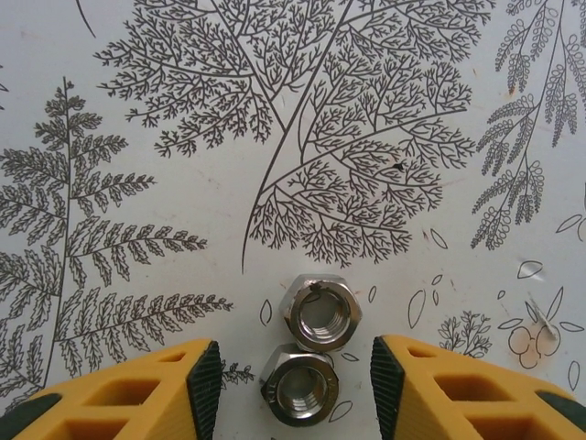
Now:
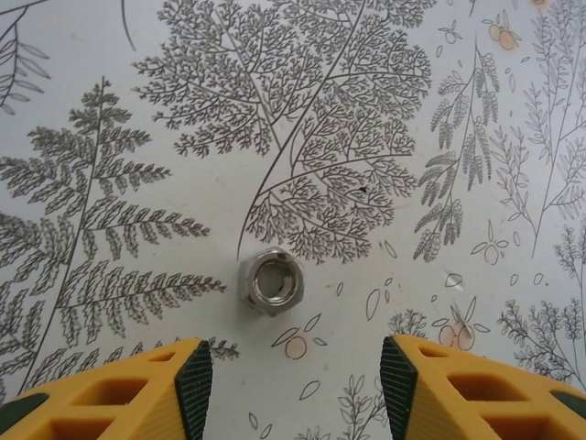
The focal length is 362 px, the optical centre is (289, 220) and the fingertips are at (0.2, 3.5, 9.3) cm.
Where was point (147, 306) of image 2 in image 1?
[147, 332]
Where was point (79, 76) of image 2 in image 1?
[37, 82]
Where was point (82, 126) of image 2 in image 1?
[51, 141]
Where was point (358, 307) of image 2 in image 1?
[397, 314]
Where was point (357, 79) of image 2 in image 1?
[384, 16]
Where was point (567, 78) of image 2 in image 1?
out of view
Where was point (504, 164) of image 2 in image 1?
out of view
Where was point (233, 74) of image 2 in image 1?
[216, 43]
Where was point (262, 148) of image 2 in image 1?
[261, 132]
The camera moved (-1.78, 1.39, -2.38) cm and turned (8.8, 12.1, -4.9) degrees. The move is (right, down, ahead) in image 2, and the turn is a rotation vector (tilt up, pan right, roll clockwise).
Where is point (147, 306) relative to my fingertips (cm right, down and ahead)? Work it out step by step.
Same point in image 1: (147, 332)
Lens distortion: small
Corrected for the turn = (147, 332) rotated by (-8.8, -12.1, 4.9) degrees = (22, 396)
Disparity in x = 22 - 147 = -125 px
Pixels from centre = 22 - 289 = -267 px
Depth = (focal length · move right - pixels from centre · move ahead) / disparity = (362 · (-1.78) - (-267) · (-2.38)) / (-125) = (-644.36 - 635.46) / (-125) = -1279.82 / (-125) = 10.2 cm
Right of the camera = (x - centre x) · depth / focal length = (147 - 289) · 10.2 / 362 = -4.0 cm
Down from the camera = (y - centre y) · depth / focal length = (306 - 220) · 10.2 / 362 = 2.4 cm
Offset = (right, down, depth) - fingertips = (-4.0, 2.4, 10.2) - (0.2, 3.5, 9.3) = (-4.2, -1.1, 0.9) cm
Would closing now pinch that exact spot? maybe
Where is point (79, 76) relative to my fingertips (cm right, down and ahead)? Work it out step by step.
Same point in image 1: (37, 82)
Lens distortion: small
Corrected for the turn = (37, 82) rotated by (-8.8, -12.1, 4.9) degrees = (-65, 96)
Disparity in x = -65 - 79 = -144 px
Pixels from centre = -65 - 289 = -354 px
Depth = (focal length · move right - pixels from centre · move ahead) / disparity = (362 · (-1.78) - (-354) · (-2.38)) / (-144) = (-644.36 - 842.52) / (-144) = -1486.88 / (-144) = 10.3 cm
Right of the camera = (x - centre x) · depth / focal length = (79 - 289) · 10.3 / 362 = -6.0 cm
Down from the camera = (y - centre y) · depth / focal length = (76 - 220) · 10.3 / 362 = -4.1 cm
Offset = (right, down, depth) - fingertips = (-6.0, -4.1, 10.3) - (0.2, 3.5, 9.3) = (-6.2, -7.6, 1.0) cm
Would closing now pinch that exact spot? no
